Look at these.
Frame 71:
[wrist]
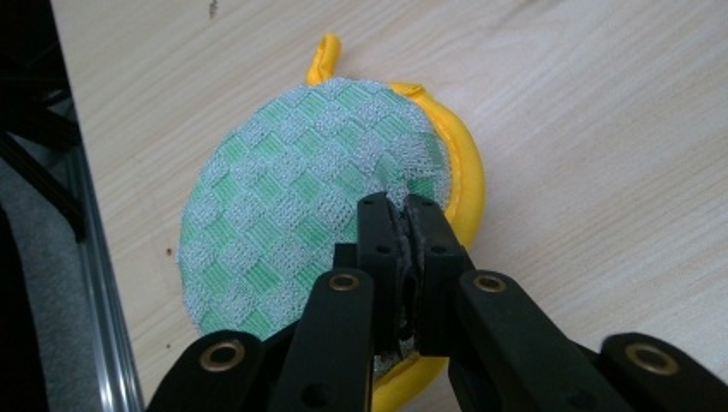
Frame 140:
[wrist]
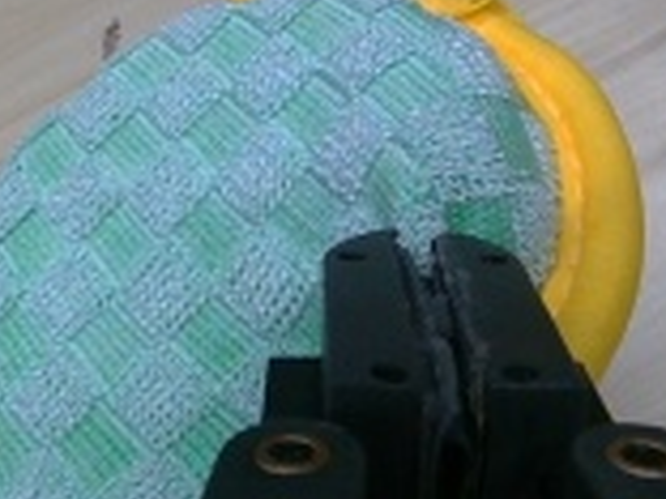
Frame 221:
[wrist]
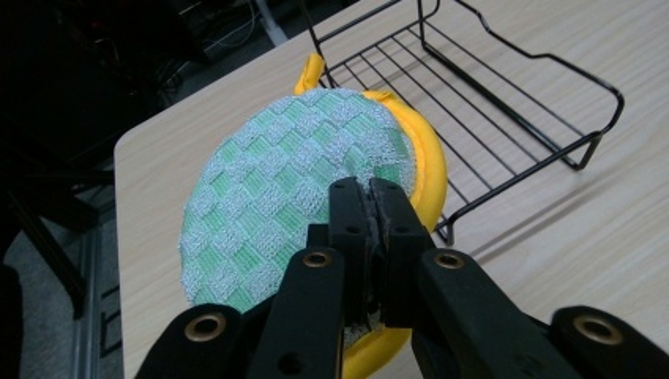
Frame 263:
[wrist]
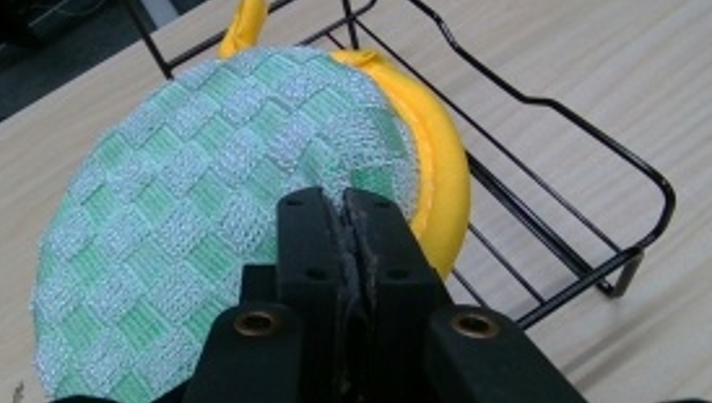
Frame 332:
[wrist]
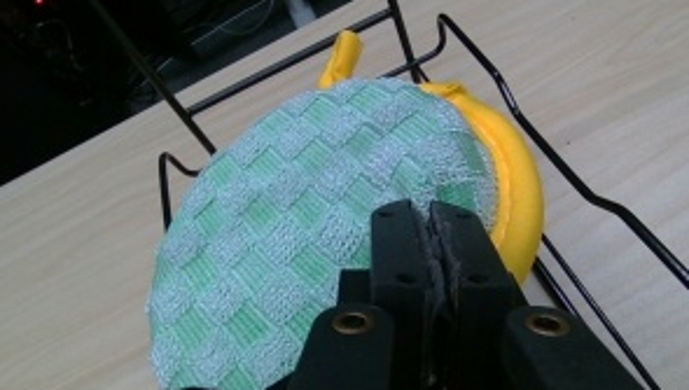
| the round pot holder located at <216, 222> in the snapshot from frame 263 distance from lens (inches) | 4.7 |
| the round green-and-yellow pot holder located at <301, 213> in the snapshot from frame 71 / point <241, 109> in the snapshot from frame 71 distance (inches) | 4.2 |
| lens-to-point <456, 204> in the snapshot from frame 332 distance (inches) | 4.6 |
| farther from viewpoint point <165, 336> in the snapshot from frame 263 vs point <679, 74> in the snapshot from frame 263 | point <679, 74> in the snapshot from frame 263 |
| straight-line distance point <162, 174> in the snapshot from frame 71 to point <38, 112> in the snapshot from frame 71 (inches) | 49.8 |
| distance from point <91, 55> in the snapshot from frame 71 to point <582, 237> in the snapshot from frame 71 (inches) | 12.3 |
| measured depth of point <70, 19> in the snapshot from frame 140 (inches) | 12.1 |
